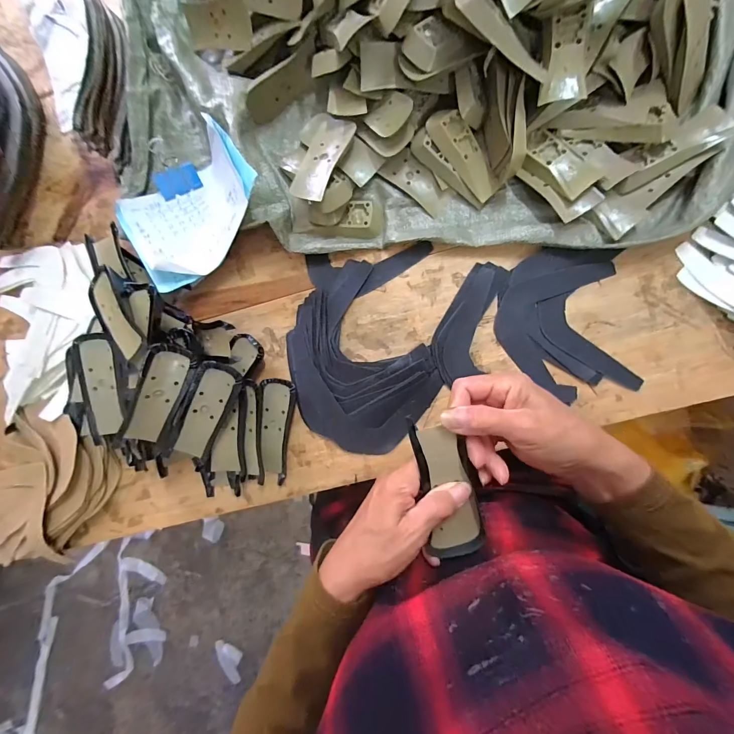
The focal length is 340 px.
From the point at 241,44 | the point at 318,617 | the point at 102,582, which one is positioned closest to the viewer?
the point at 318,617

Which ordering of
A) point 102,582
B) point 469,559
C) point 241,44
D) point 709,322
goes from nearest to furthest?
point 469,559 < point 709,322 < point 241,44 < point 102,582

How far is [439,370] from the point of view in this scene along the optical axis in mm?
382

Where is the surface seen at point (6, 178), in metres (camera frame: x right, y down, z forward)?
(-0.459, -0.240, 0.433)

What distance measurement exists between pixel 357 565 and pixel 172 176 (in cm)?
48.9

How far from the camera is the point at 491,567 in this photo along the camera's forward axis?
0.779ft

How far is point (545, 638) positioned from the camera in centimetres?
16.7

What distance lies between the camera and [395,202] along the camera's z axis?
40.0cm

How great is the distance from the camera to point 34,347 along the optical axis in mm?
407

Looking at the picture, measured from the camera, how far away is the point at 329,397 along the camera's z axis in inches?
15.18

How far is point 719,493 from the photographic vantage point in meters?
0.952

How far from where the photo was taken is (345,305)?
401 mm

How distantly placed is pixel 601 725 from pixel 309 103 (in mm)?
588

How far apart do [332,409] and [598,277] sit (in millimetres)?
332

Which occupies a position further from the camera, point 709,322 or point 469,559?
point 709,322

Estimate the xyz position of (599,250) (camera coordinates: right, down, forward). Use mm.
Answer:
(255, -128, 373)

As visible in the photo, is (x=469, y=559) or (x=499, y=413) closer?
(x=499, y=413)

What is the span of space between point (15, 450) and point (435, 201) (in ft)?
2.027

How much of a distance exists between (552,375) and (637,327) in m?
0.106

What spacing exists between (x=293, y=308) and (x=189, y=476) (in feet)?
0.782

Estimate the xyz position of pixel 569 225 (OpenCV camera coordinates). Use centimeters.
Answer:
(22.0, -15.3, 36.8)

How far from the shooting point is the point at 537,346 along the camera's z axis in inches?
14.80

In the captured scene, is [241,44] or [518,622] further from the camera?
[241,44]
